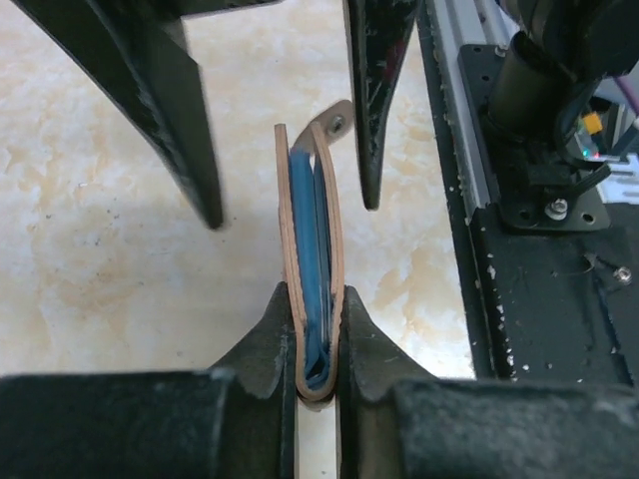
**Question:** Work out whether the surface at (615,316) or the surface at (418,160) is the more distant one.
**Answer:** Probably the surface at (418,160).

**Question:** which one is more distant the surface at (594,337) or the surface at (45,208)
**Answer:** The surface at (45,208) is deeper.

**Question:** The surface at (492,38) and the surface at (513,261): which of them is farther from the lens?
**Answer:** The surface at (492,38), it's more distant.

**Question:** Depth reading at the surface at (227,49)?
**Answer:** Depth: 380 mm.

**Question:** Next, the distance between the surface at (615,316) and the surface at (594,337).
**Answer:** It's about 18 mm.

